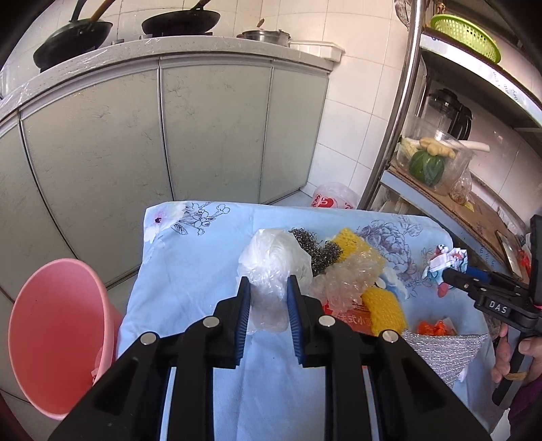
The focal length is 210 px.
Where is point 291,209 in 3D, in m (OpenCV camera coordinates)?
(0.032, -0.030, 0.307)

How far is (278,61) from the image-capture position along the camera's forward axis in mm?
568

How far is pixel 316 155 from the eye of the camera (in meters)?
1.07

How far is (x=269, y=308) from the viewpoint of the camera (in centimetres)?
12.1

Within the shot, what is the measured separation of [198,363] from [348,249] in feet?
0.79

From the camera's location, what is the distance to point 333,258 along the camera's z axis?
0.715 feet

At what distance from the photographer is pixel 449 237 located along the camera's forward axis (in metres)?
0.30

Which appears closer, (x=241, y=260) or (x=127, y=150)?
(x=241, y=260)

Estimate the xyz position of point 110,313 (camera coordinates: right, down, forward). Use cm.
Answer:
(-16.7, 8.8, 16.0)

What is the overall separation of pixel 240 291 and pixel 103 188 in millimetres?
571

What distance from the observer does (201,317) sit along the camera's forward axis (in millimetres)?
189

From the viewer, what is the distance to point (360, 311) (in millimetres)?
182

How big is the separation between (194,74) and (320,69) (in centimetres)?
59.2

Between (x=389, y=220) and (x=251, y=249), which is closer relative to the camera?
(x=251, y=249)

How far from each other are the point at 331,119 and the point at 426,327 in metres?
0.99

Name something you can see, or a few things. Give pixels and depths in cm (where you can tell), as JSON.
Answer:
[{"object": "blue floral tablecloth", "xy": [190, 271], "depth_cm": 22.5}, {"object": "pink bin", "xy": [58, 339]}, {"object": "orange wrapper", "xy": [434, 327], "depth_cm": 16.7}, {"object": "steel-wool scourer", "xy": [315, 251]}]

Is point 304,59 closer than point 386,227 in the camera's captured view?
No

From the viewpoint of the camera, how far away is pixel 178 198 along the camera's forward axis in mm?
654
